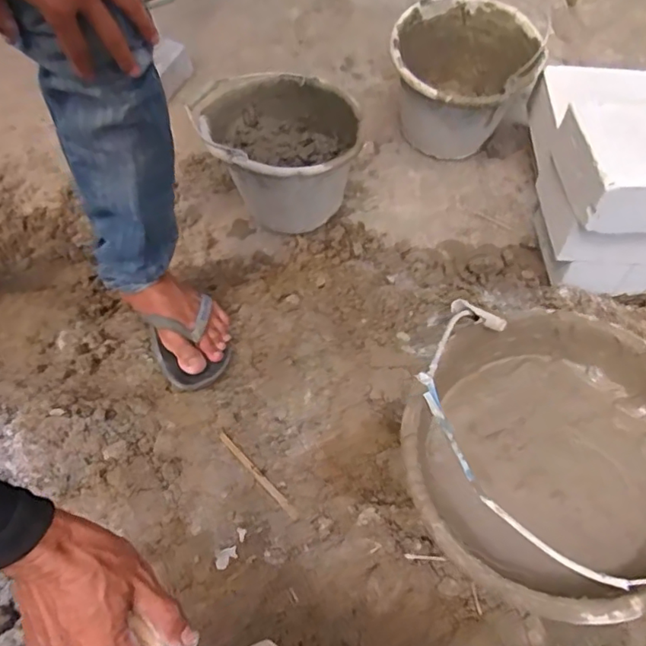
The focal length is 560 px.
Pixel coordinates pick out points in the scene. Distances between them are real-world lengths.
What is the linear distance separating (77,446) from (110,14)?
1.546 ft

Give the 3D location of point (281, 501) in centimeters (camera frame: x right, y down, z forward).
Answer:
(-4.8, 20.9, 66.1)

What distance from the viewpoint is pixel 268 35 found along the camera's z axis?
1.30 meters

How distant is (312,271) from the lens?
964 mm

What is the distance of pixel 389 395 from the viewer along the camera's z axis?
76.3 cm

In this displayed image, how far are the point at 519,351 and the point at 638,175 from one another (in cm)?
34.0

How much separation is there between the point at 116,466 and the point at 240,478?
0.15 m

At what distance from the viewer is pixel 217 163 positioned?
113.9 centimetres

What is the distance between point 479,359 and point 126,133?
17.65 inches

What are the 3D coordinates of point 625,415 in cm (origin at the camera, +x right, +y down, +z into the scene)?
(30.5, 9.3, 56.2)

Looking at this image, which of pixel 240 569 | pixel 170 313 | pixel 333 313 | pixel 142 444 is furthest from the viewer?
pixel 333 313

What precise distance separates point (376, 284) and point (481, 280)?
191mm

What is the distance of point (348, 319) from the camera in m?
0.88

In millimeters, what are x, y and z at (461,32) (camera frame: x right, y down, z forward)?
(275, -575, 1094)

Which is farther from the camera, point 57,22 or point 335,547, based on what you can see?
point 335,547

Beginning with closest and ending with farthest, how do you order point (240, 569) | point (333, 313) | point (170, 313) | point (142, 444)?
1. point (240, 569)
2. point (142, 444)
3. point (170, 313)
4. point (333, 313)

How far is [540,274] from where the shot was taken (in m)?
1.00

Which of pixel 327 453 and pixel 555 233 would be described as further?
pixel 555 233

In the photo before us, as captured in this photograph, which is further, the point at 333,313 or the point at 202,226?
the point at 202,226

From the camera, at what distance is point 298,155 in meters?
1.02

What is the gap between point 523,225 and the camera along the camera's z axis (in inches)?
41.84

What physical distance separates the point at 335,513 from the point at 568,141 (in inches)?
25.51

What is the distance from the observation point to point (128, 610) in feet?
1.31
